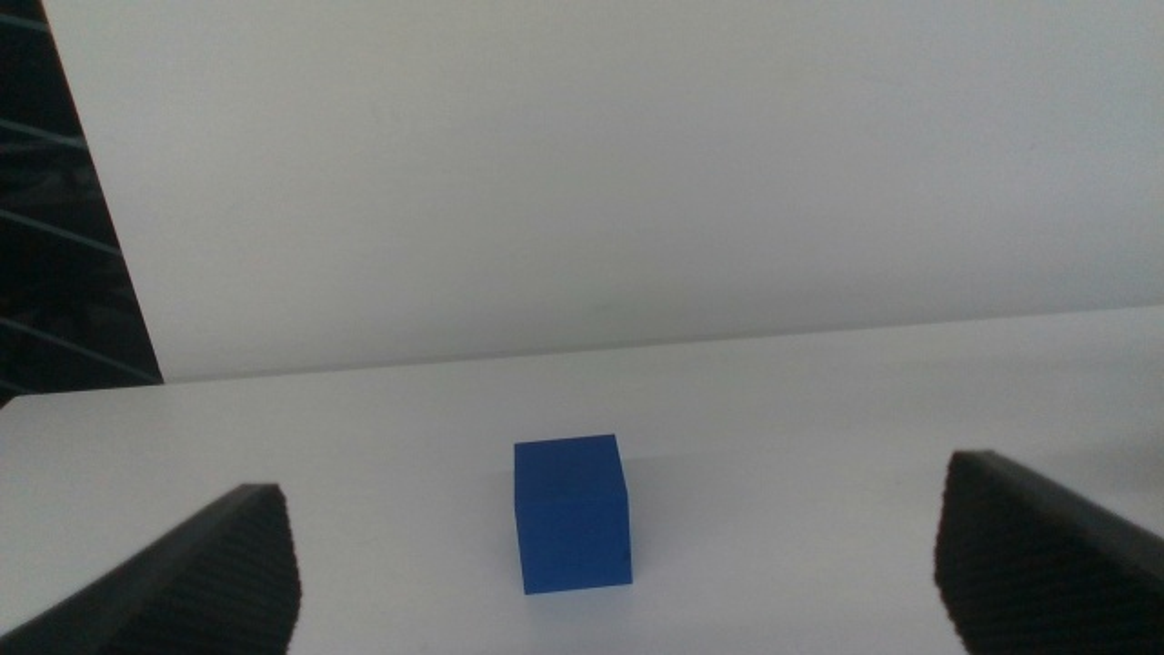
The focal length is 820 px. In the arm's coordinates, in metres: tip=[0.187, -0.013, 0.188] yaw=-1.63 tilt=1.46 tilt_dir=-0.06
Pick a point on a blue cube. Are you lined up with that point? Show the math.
Blue cube: pixel (573, 513)
Spot straight below the gripper: below the picture
Offset right in the picture ≈ -0.009 m
Offset up in the picture ≈ 0.187 m
Picture right, in the arm's axes = (cos(yaw), sin(yaw)) = (cos(-1.63), sin(-1.63)) = (-0.059, -0.998)
Picture up, in the arm's axes = (-sin(yaw), cos(yaw)) = (0.998, -0.059)
Move = offset right · picture right + offset up · picture up = -0.009 · (-0.059, -0.998) + 0.187 · (0.998, -0.059) = (0.187, -0.002) m
Target = tip + move = (0.187, -0.013) + (0.187, -0.002) = (0.374, -0.015) m
Distance to move = √(0.187² + (-0.002)²) = 0.187 m
Lined up (within 0.02 m)? 0.187 ≥ 0.02, so no
